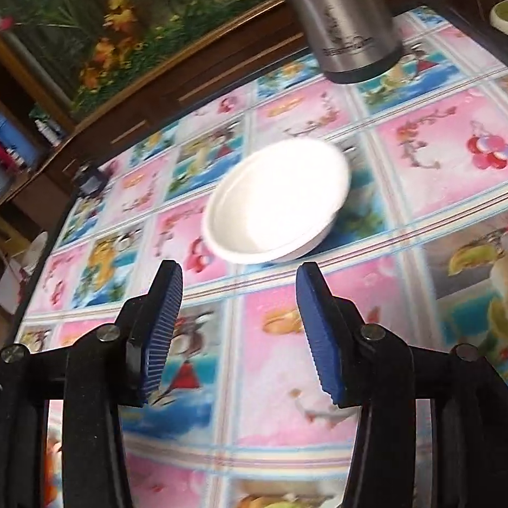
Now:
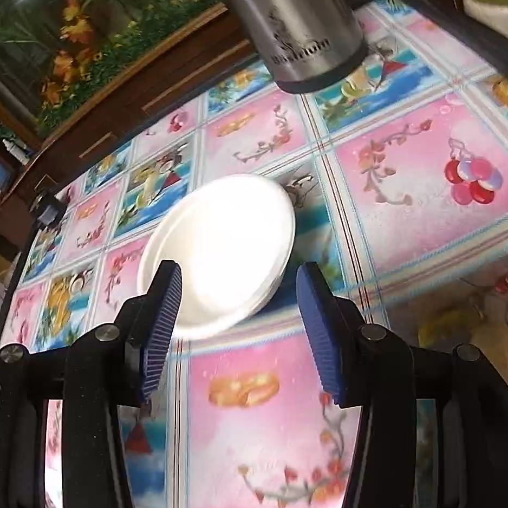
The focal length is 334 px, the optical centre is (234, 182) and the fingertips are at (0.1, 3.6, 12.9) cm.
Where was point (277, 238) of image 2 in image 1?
[332, 190]
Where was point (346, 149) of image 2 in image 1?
[386, 127]
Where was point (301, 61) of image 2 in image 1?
[348, 54]
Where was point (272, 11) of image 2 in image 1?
[327, 9]
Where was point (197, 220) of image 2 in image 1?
[259, 175]
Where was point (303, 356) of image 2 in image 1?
[353, 284]
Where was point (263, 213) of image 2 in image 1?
[320, 169]
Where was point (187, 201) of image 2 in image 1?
[250, 160]
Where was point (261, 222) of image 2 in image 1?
[317, 177]
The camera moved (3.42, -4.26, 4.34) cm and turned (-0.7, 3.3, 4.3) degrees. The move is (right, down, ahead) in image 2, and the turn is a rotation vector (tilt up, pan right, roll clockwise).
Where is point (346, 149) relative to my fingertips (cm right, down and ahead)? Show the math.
Same point in image 1: (386, 127)
Lens distortion: too large to triangulate
Estimated depth ≈ 27.4 cm
Right of the camera ≈ 9.6 cm
Down from the camera ≈ -2.8 cm
From the fingertips = (right, down, depth) - fingertips = (9.6, -2.8, 27.4) - (0.1, 3.6, 12.9) = (9.5, -6.4, 14.5) cm
Between the fingers? no
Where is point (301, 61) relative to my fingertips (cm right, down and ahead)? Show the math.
Same point in image 1: (348, 54)
Lens distortion: too large to triangulate
Estimated depth ≈ 33.1 cm
Right of the camera ≈ 7.0 cm
Down from the camera ≈ -12.8 cm
From the fingertips = (right, down, depth) - fingertips = (7.0, -12.8, 33.1) - (0.1, 3.6, 12.9) = (6.9, -16.4, 20.2) cm
Between the fingers? no
